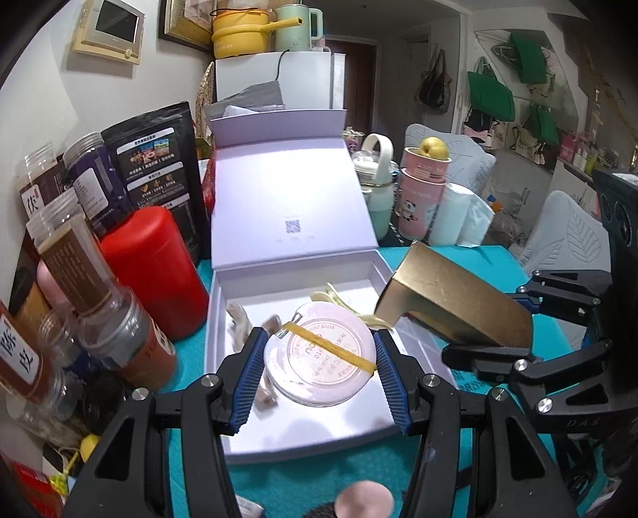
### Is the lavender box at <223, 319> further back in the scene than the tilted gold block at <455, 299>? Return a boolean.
True

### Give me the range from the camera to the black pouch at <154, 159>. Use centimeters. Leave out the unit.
25.2

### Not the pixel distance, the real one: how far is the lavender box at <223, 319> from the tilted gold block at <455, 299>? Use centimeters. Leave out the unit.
26.4

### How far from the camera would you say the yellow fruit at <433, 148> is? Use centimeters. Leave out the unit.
34.4

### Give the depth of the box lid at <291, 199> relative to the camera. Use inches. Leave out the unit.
13.2

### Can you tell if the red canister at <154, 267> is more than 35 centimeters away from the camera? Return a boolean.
False

